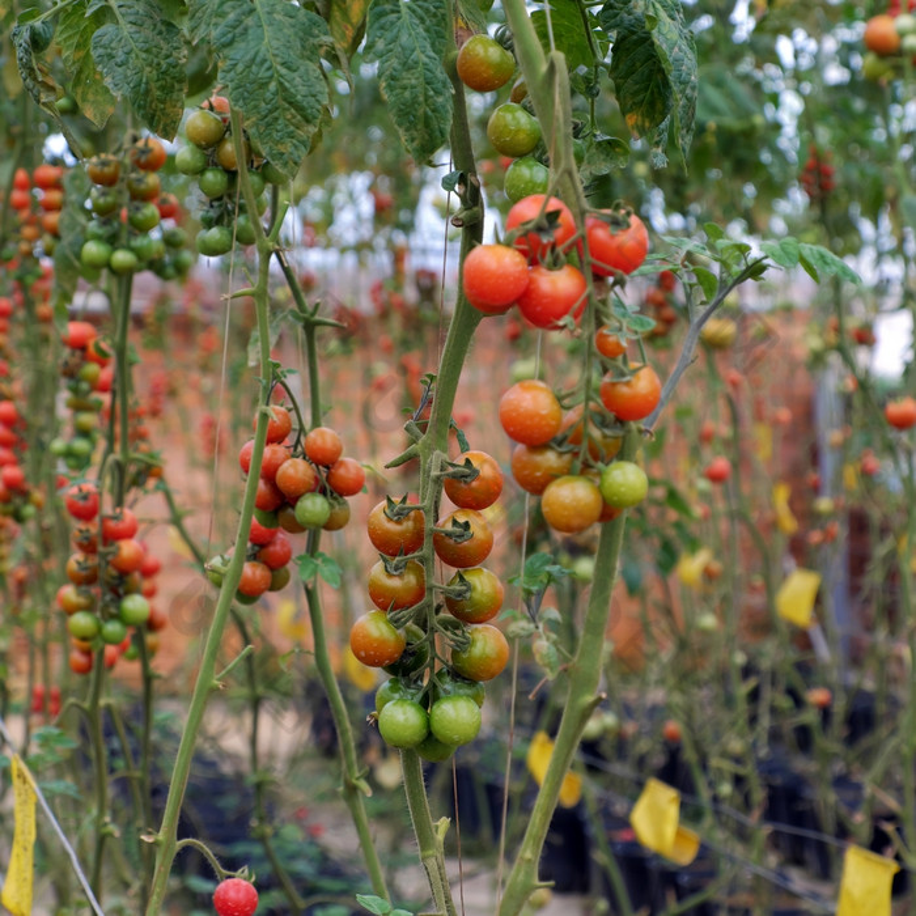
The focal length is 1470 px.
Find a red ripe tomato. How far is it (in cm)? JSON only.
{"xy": [493, 278], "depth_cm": 66.4}
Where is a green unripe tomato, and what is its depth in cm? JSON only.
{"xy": [513, 130], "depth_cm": 72.9}
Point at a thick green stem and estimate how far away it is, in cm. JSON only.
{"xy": [232, 571], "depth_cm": 85.6}
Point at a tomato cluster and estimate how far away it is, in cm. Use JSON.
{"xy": [459, 614], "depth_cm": 75.0}
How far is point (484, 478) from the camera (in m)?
0.750
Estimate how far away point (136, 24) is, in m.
0.801
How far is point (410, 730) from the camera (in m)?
0.722
